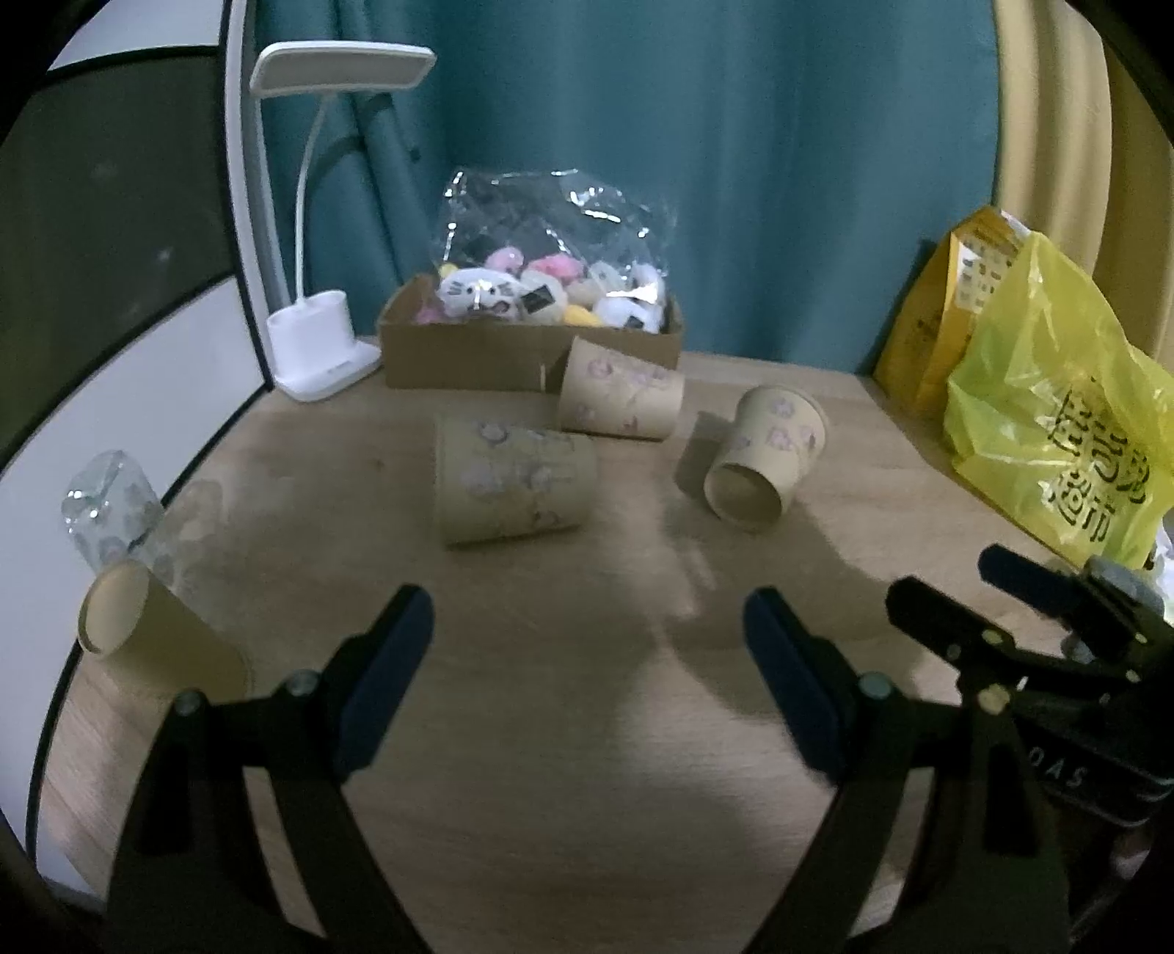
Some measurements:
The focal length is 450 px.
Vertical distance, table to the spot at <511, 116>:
9.3 in
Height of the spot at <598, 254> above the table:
4.2 in
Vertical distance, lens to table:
7.7 in
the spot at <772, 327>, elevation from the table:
1.4 in
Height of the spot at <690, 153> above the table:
8.3 in
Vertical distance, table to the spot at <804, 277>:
4.1 in
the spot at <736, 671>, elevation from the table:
0.0 in
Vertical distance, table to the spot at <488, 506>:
1.6 in
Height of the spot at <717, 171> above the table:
7.7 in
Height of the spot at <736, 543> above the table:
0.0 in
